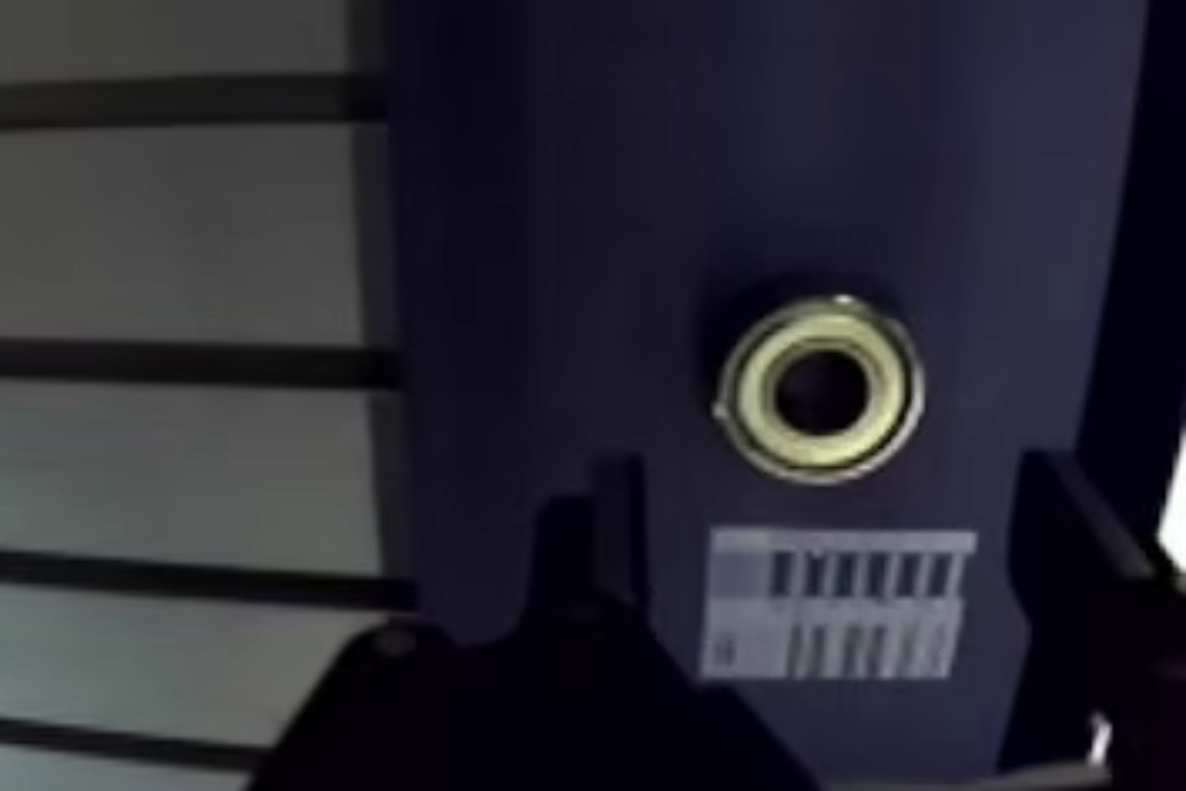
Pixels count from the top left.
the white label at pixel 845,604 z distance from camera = 24 cm
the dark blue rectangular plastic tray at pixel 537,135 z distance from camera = 20 cm
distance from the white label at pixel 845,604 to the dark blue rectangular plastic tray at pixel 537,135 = 11 cm
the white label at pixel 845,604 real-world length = 5 cm
